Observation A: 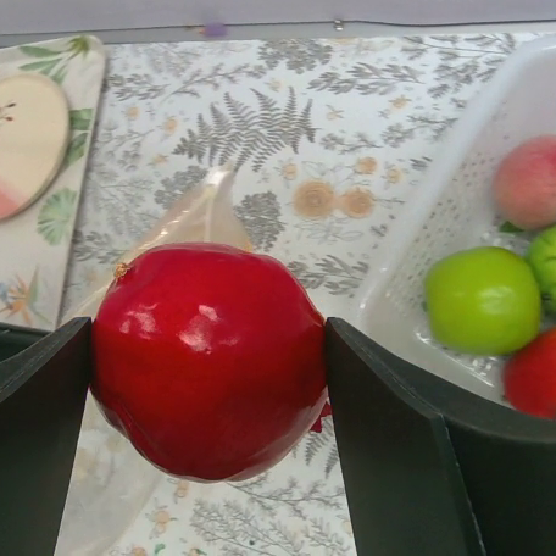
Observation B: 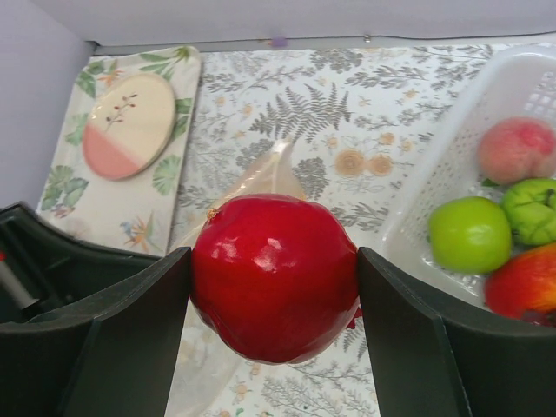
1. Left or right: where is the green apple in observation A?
Right.
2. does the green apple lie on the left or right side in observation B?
Right.
